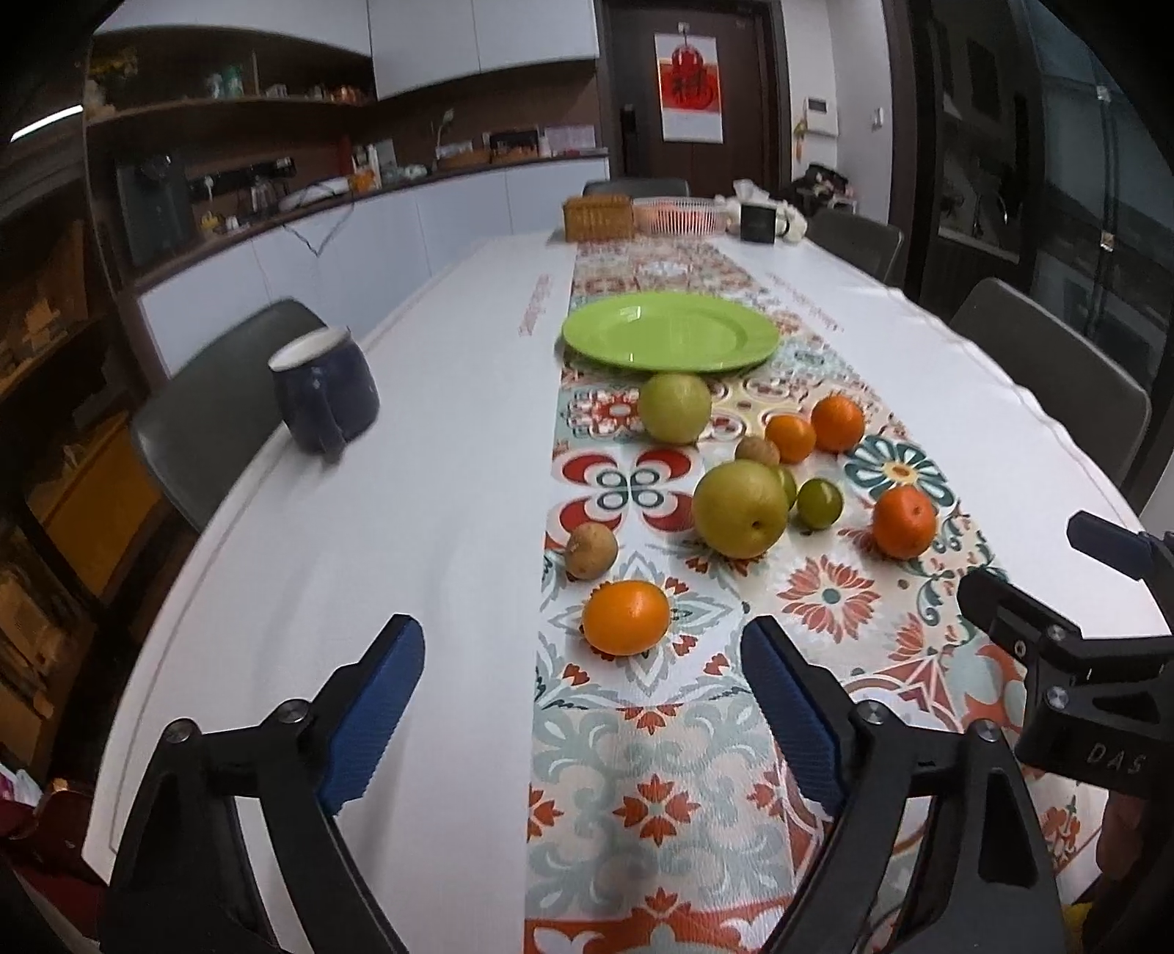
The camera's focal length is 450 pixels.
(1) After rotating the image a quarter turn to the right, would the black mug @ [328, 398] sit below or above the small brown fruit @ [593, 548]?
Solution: above
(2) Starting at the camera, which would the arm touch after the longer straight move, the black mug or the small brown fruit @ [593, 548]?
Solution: the black mug
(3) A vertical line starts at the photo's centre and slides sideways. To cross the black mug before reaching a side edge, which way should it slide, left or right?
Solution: left
